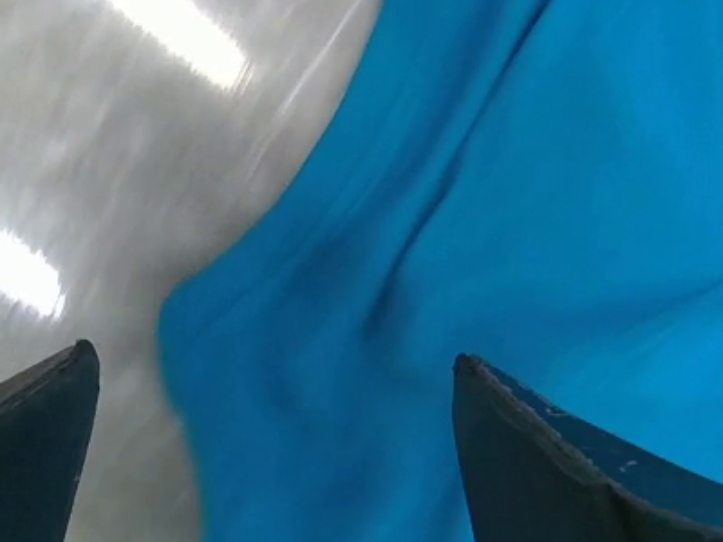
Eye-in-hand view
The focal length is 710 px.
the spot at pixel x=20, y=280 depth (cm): 20.9
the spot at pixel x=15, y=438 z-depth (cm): 10.3
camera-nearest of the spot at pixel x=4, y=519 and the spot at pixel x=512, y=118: spot at pixel x=4, y=519
